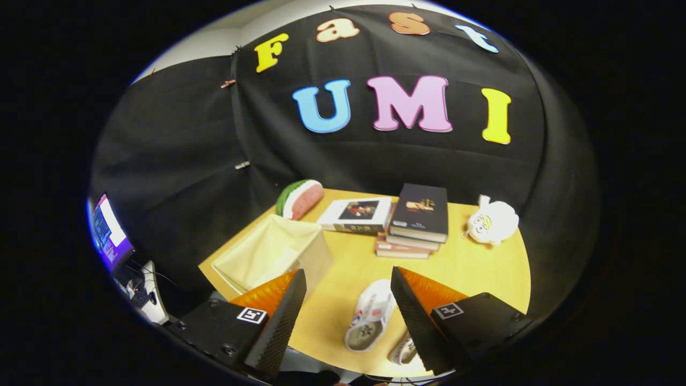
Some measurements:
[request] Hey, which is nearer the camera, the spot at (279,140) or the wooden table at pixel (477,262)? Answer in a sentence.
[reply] The nearer one is the wooden table at pixel (477,262).
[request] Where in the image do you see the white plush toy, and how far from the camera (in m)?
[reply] (491,221), 0.406 m
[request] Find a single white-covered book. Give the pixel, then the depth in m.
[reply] (357,214), 0.618 m
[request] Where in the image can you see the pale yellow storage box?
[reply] (270,252)
